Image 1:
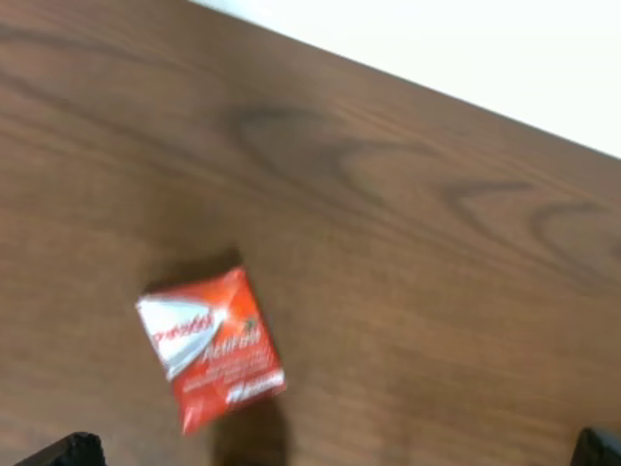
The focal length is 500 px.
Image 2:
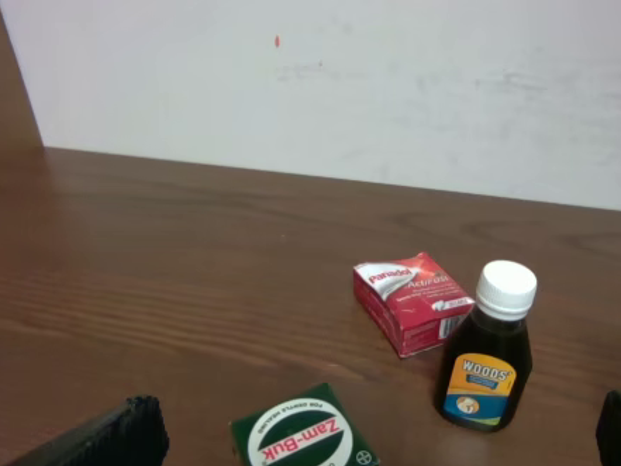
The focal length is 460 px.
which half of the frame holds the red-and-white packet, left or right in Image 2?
right
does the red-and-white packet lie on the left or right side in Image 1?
left
